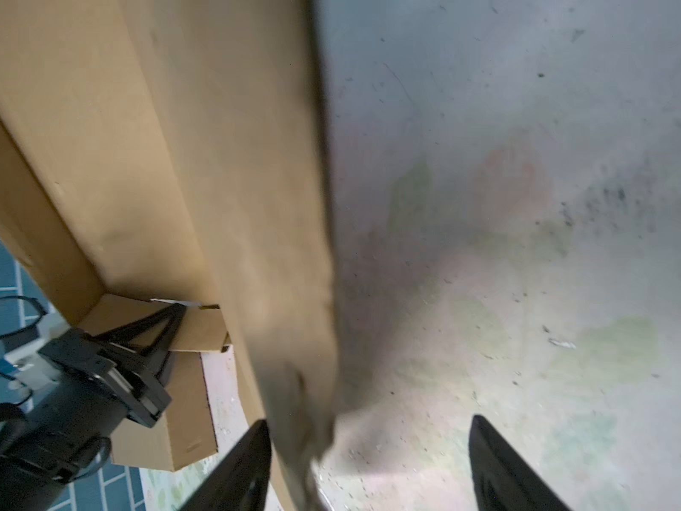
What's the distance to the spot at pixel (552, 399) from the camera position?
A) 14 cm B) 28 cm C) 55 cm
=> A
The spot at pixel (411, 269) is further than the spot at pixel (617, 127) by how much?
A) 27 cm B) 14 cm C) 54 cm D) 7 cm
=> D
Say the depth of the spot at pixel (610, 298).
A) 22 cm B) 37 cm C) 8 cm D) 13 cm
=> D
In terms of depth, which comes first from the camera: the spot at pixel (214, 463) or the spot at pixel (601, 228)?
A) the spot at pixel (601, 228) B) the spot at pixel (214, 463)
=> A
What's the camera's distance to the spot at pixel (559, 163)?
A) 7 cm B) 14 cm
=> B
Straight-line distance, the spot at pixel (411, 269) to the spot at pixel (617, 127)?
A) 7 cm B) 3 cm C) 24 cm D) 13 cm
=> D
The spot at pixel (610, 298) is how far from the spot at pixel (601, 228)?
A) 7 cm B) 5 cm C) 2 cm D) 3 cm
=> D
